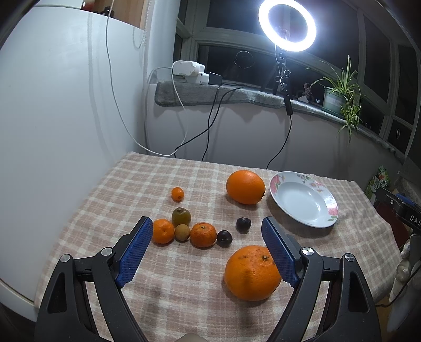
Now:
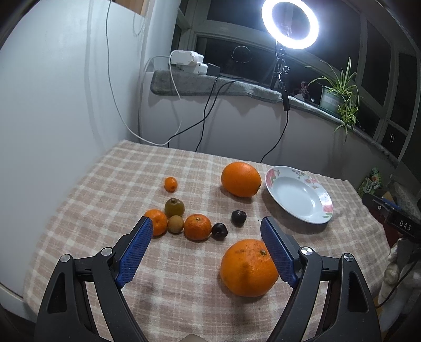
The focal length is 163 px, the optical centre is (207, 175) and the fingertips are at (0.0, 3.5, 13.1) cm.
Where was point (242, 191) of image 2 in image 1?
[247, 198]
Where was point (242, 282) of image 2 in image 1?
[245, 287]
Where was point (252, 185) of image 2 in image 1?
[256, 192]
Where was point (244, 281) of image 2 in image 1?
[246, 285]
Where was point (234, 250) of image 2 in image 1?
[237, 256]
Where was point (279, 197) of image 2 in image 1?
[284, 203]
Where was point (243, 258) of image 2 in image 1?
[245, 263]
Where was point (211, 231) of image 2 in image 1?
[216, 238]
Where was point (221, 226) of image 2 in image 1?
[225, 233]
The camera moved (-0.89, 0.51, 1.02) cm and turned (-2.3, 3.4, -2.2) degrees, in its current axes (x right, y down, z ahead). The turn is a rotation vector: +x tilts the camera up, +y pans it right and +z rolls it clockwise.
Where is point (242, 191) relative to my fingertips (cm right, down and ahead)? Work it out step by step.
Same point in image 1: (247, 198)
Lens distortion: small
Corrected for the turn = (247, 198) rotated by (2.3, -3.4, 2.2) degrees = (236, 192)
Shift in x = 236 - 242 = -6 px, too small to triangulate
Estimated depth ≈ 28.6 cm
Right of the camera ≈ 6.3 cm
Down from the camera ≈ 3.0 cm
From the fingertips = (right, down, depth) - fingertips = (6.3, 3.0, 28.6) - (0.0, 3.5, 13.1) = (6.3, -0.5, 15.5) cm
Between the fingers? no
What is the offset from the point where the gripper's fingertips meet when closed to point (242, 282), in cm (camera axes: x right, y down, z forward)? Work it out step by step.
Same point in image 1: (245, 287)
Lens distortion: large, but it mostly cancels out here
Corrected for the turn = (245, 287) rotated by (2.3, -3.4, 2.2) degrees = (230, 278)
Shift in x = 230 - 242 = -12 px
Pixels from centre = 230 - 207 = 23 px
Depth = (focal length * move right - pixels from centre * move ahead) / shift = (163 * (-0.89) - 23 * 1.02) / (-12) = (-145.07 - 23.46) / (-12) = -168.53 / (-12) = 14.0 cm
Right of the camera ≈ 3.7 cm
Down from the camera ≈ 11.3 cm
From the fingertips = (right, down, depth) - fingertips = (3.7, 11.3, 14.0) - (0.0, 3.5, 13.1) = (3.7, 7.8, 0.9) cm
Between the fingers? no
